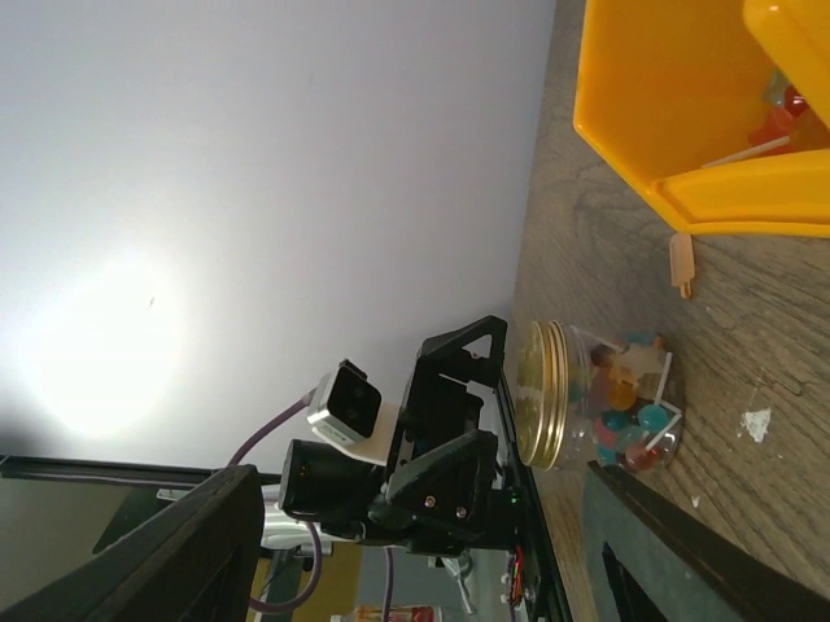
Fill the blank with right or left so the sentence is correct for the camera view: 'The gripper is not to the ___ of the jar.' right
To centre the lid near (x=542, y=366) in a zoomed-in view, which direction should the view window pan, left or right? right
Which way, left or right, should a helper shove the lid, as seen by the camera, so the gap between it and the gripper shrinks? left
To centre the jar in the frame, would a right or left pan of the camera help? right
